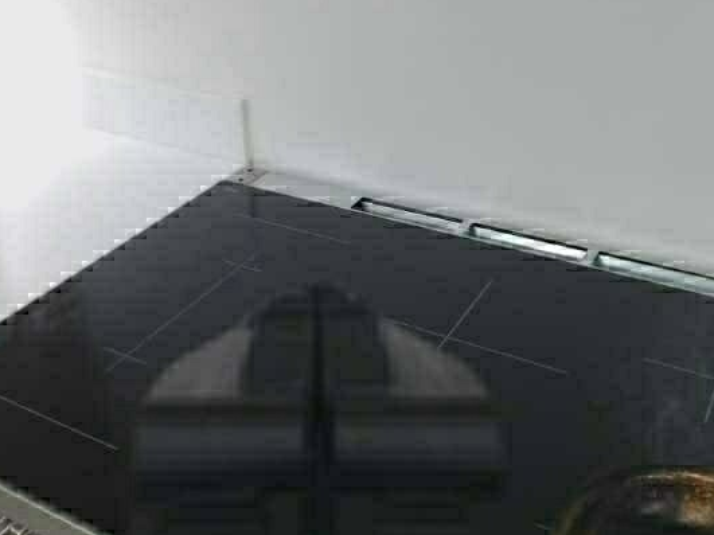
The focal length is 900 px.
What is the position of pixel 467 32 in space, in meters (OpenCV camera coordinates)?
(0.103, -0.221, 0.846)

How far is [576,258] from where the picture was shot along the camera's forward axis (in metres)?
0.877

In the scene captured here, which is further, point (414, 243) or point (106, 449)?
point (414, 243)

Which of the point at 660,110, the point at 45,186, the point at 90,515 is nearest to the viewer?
the point at 90,515

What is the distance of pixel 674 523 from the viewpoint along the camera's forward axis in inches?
23.30

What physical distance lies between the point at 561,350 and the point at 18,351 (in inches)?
18.09

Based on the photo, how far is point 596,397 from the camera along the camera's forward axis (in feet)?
2.288

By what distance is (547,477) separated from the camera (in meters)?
0.624

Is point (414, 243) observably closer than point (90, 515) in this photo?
No

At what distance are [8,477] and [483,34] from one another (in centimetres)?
56.1

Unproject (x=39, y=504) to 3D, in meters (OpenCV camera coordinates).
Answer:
(-0.216, 0.162, 0.601)

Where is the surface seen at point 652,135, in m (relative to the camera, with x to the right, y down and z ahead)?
(0.267, -0.120, 0.817)

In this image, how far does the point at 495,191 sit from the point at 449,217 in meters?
0.059

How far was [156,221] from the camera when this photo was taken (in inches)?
37.37

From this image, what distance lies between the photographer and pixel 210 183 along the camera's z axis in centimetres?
102.8

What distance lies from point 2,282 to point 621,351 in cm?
57.1

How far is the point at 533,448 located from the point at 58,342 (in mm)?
408

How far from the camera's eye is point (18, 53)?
1130mm

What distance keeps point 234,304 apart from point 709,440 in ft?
1.351

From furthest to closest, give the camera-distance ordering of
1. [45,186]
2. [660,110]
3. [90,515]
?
1. [45,186]
2. [660,110]
3. [90,515]

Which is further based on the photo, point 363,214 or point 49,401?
point 363,214

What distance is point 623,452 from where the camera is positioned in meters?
0.645

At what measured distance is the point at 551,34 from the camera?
812 millimetres
